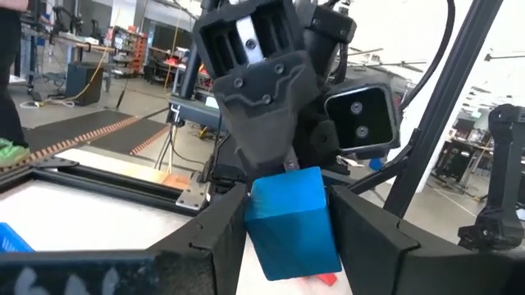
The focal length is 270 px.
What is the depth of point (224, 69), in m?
0.161
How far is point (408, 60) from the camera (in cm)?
410.7
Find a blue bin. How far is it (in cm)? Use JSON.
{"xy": [13, 242], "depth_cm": 30.7}
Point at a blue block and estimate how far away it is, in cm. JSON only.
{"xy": [287, 214], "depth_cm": 9.0}
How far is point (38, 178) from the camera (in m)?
0.518
